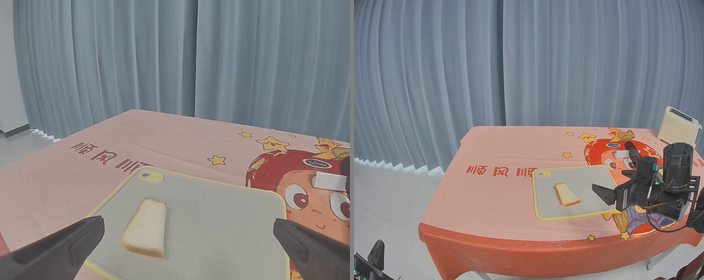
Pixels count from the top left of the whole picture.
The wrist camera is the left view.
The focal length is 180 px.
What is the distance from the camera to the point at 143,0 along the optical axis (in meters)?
0.989

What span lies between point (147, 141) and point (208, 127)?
177 millimetres

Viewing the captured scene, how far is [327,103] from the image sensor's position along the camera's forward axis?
72.6cm

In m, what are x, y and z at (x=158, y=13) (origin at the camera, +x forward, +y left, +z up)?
(0.959, 0.110, 0.764)

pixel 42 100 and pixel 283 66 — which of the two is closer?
pixel 283 66

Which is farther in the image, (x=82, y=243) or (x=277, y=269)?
(x=277, y=269)

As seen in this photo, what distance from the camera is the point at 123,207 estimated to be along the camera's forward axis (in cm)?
25.3

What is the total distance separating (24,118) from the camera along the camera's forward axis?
261.5cm

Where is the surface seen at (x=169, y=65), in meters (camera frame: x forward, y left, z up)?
(1.076, 0.036, 0.458)

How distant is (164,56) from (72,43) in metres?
1.010

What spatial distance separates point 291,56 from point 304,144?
601 mm

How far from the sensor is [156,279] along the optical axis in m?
0.158

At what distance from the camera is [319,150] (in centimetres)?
36.3

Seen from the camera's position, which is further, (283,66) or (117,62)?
(117,62)

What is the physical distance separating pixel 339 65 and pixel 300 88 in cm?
23.6

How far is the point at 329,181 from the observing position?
0.243m

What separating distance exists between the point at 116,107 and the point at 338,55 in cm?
153.4

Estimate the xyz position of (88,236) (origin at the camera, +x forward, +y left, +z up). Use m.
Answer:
(0.081, 0.044, -0.048)

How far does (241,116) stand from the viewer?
1.004 meters

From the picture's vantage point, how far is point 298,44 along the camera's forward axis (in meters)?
0.701

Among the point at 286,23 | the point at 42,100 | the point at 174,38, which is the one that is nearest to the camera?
the point at 286,23

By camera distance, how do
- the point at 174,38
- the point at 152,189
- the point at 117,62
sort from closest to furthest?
the point at 152,189, the point at 174,38, the point at 117,62

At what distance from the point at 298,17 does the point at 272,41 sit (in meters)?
0.184
